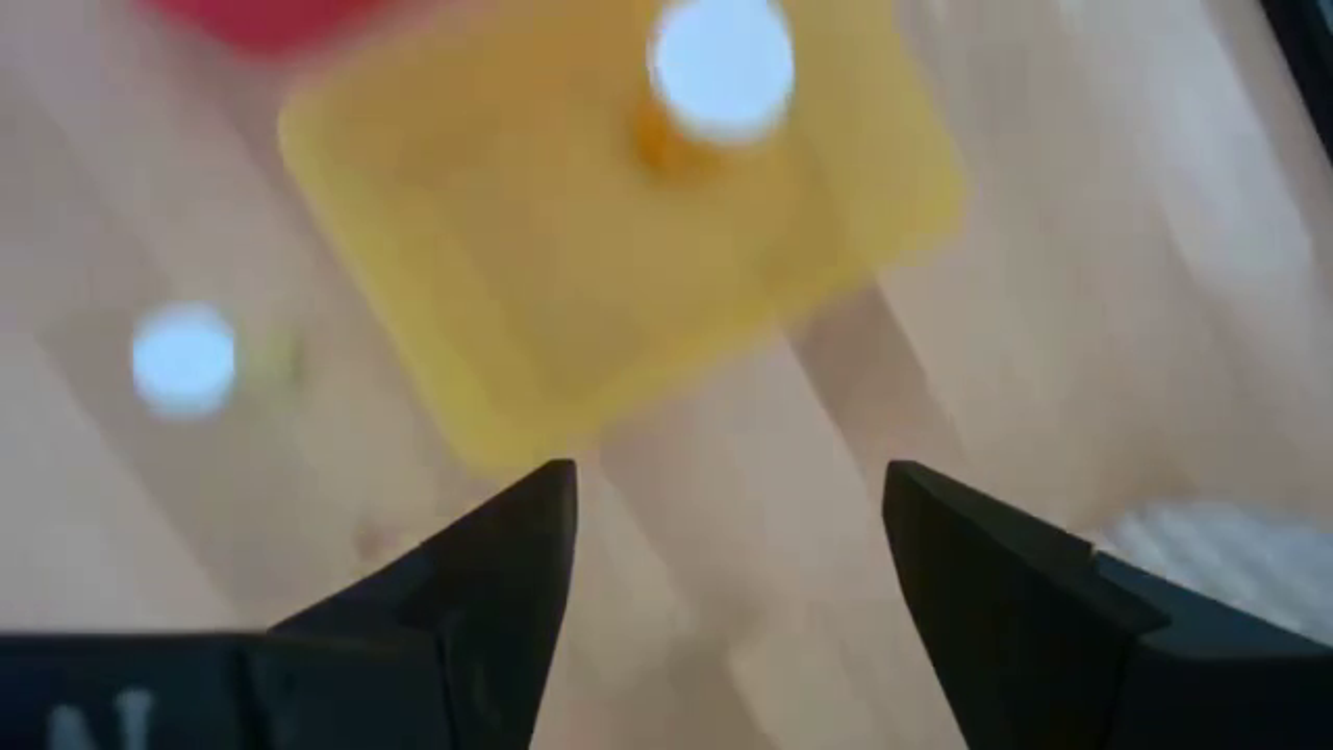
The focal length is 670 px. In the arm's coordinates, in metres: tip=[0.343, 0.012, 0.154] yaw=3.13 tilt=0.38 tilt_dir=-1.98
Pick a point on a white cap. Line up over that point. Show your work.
White cap: pixel (719, 51)
Where the gripper would land: (628, 418)
Error right in the picture: about 0.020 m
Error up in the picture: about 0.116 m
Picture right, in the arm's axes = (cos(yaw), sin(yaw)) = (cos(3.13), sin(3.13)) = (-1.000, 0.012)
Picture up, in the arm's axes = (-sin(yaw), cos(yaw)) = (-0.012, -1.000)
Move = error right * picture right + error up * picture up = 0.020 * (-1.000, 0.012) + 0.116 * (-0.012, -1.000) = (-0.021, -0.116) m
Target = tip + move = (0.343, 0.012) + (-0.021, -0.116) = (0.322, -0.104) m
Length of the move = sqrt((-0.021)^2 + (-0.116)^2) = 0.118 m
Lined up before moving (within 0.02 m)? 0.118 >= 0.02, so no
